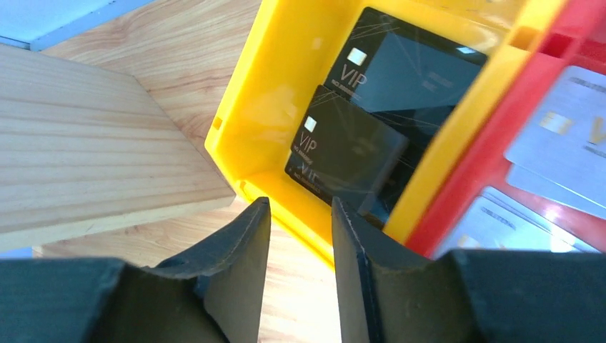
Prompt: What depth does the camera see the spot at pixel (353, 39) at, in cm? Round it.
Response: 21 centimeters or so.

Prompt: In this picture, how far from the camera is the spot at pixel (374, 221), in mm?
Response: The spot at pixel (374, 221) sits about 205 millimeters away.

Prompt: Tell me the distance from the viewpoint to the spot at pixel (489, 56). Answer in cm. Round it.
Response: Approximately 17 centimeters.

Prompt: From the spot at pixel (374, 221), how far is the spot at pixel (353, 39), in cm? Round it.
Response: About 12 centimeters apart.

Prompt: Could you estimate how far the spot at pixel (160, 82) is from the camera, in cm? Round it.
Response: Depth: 32 centimeters.

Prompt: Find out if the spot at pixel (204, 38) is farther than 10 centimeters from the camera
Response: Yes

